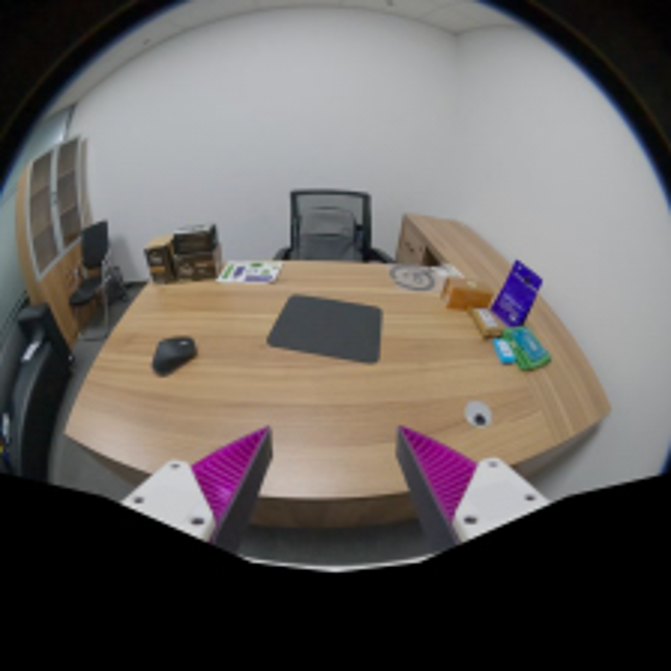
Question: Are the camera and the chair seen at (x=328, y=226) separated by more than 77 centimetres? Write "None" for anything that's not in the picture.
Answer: Yes

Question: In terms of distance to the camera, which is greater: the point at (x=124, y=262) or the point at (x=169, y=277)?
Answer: The point at (x=124, y=262)

